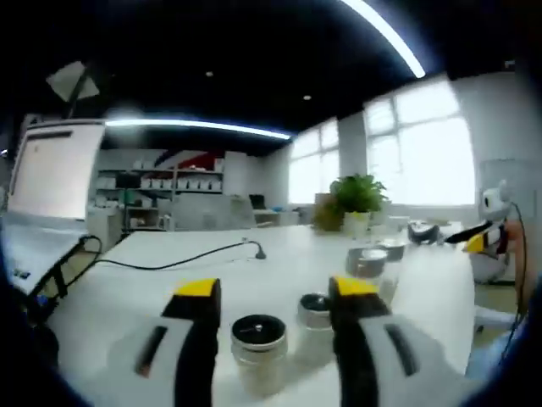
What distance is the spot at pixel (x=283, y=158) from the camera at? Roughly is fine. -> About 504 cm.
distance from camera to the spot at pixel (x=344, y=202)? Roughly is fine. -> About 97 cm.
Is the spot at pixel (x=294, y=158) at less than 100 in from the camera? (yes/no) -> No.
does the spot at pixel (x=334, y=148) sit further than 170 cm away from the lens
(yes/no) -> Yes.
